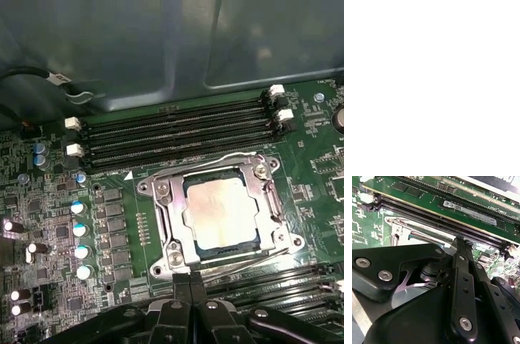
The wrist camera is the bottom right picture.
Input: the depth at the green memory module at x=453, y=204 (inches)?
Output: The green memory module at x=453, y=204 sits about 5.1 inches away.
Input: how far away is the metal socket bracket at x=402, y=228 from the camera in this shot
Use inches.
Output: The metal socket bracket at x=402, y=228 sits about 6.8 inches away.
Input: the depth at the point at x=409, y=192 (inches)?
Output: It's roughly 4.9 inches from the lens.
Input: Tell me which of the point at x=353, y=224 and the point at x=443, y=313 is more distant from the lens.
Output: That's the point at x=353, y=224.
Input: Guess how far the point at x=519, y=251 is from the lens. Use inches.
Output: Roughly 5.8 inches from the viewpoint.
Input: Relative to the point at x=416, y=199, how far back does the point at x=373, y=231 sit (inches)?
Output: About 2.9 inches.
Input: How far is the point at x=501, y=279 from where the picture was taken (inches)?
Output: Depth: 4.7 inches.
